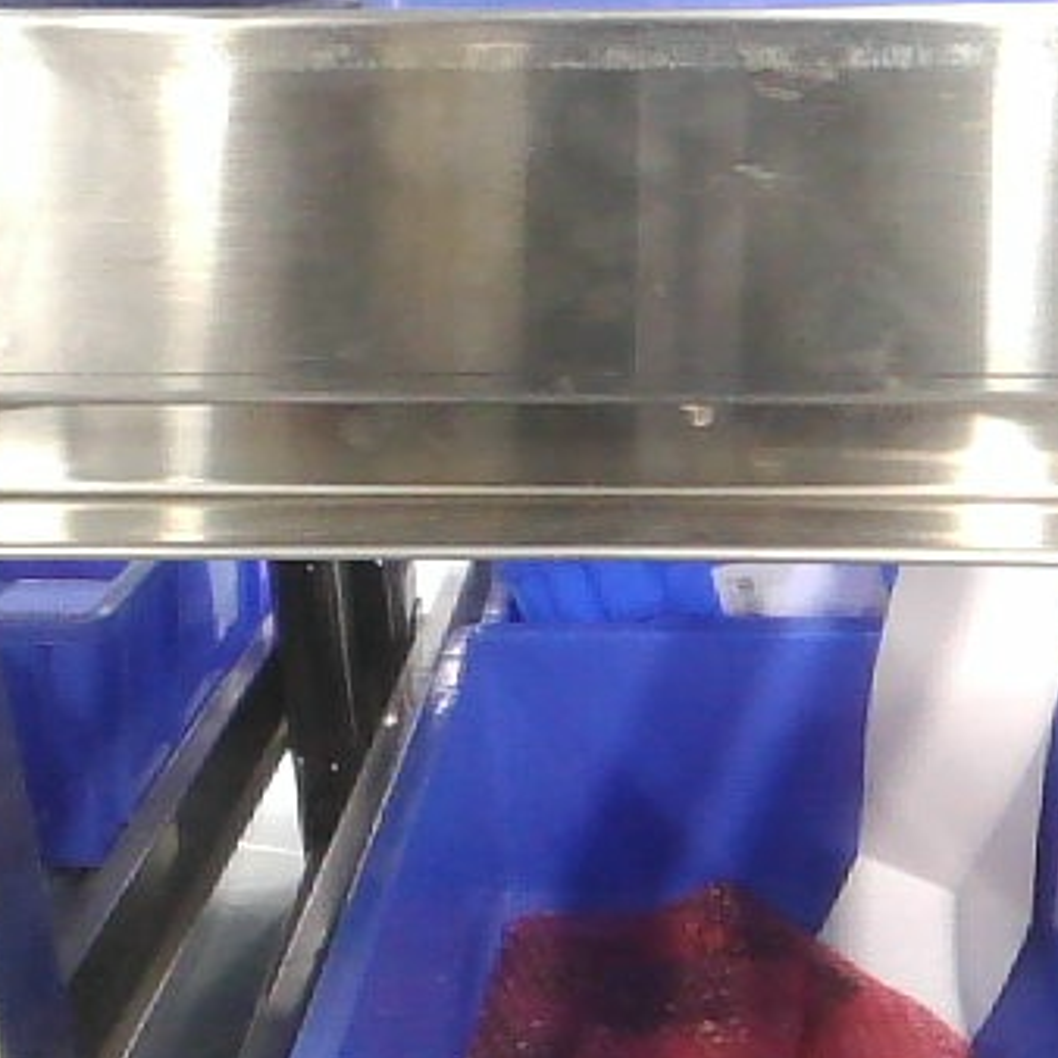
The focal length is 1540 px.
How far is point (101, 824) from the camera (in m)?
0.96
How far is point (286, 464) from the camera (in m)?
0.31
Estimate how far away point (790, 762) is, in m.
0.89
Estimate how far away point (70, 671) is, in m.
0.94
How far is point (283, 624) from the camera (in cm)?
124.9
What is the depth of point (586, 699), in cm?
89.8
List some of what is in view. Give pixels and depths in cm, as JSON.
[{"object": "white paper strip", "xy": [975, 662], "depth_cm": 84.2}]
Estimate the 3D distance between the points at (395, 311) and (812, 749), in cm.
67.4
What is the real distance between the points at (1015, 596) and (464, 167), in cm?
63.5
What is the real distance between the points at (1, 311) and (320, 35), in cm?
7.7
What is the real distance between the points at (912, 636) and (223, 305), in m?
0.65
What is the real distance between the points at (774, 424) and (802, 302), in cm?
4.4
